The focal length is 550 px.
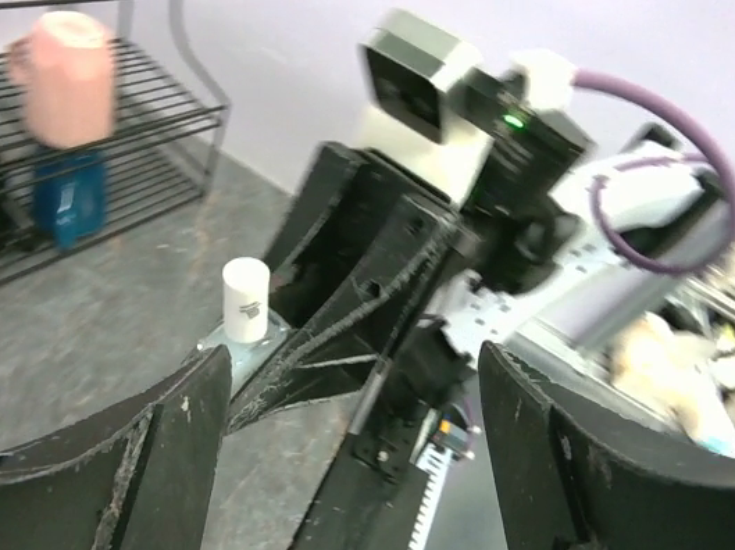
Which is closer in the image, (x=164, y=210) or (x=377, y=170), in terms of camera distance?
(x=377, y=170)

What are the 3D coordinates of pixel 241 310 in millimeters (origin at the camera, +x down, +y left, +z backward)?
(12, 44, -189)

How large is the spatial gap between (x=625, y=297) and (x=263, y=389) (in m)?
0.766

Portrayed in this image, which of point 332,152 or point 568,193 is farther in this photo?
point 568,193

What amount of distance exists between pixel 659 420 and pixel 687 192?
0.558 metres

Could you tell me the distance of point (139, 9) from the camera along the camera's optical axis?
839mm

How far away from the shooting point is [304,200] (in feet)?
0.793

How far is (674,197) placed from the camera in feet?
1.526

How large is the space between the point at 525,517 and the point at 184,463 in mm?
70

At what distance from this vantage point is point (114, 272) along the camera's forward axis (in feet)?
2.127

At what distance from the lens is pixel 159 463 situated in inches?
3.67

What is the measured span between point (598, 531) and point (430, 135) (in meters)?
0.187

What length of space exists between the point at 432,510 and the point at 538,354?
1.164 ft

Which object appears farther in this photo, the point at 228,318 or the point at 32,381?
the point at 32,381

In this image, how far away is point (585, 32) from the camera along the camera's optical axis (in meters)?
0.656

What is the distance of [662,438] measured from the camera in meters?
0.087

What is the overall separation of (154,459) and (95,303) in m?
0.588

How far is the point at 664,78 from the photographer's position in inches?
25.83

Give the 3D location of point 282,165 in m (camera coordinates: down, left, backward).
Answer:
(-0.176, 0.138, -0.885)

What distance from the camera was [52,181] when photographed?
0.569m

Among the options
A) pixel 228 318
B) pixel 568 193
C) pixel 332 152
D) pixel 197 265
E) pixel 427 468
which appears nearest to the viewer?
pixel 228 318

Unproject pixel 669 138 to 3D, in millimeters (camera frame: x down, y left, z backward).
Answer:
(-122, -268, -487)

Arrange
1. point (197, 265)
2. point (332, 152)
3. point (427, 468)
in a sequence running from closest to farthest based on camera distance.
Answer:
point (332, 152)
point (427, 468)
point (197, 265)
